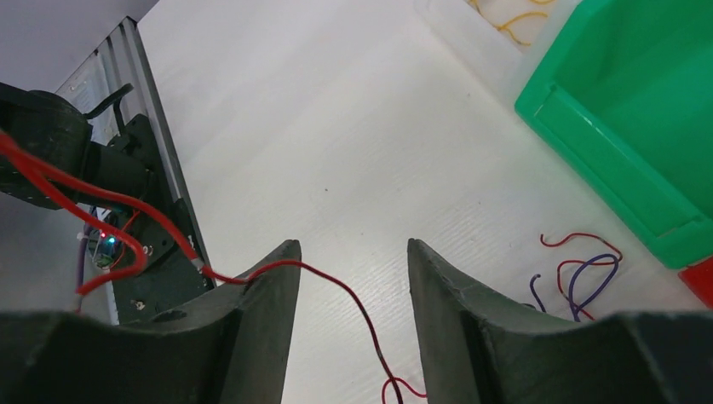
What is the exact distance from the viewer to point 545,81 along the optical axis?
8.01 inches

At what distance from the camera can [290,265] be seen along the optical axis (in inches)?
4.76

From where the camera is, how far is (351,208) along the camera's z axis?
292 mm

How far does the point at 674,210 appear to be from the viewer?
0.548ft

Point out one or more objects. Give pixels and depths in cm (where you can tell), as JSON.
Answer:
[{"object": "red strand", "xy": [353, 296]}, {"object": "green bin", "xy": [611, 181], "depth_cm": 18.8}]

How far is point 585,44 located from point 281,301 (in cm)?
19.7

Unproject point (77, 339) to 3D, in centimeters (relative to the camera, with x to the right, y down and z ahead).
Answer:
(-2.7, 1.3, 3.5)

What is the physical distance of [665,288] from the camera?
0.19 m

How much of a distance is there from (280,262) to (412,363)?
0.17 metres

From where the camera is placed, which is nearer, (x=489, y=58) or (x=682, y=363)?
(x=682, y=363)

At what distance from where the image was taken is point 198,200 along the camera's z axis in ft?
1.23

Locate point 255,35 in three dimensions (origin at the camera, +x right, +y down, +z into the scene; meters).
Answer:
(-0.112, -0.183, 0.405)

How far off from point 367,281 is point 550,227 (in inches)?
5.01

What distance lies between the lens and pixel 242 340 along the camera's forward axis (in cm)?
7.3

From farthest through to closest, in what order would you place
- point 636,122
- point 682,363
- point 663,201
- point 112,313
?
point 112,313
point 636,122
point 663,201
point 682,363

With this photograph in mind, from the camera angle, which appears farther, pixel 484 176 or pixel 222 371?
pixel 484 176

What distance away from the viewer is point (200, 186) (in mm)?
379

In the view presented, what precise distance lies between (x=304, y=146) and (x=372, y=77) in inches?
3.31
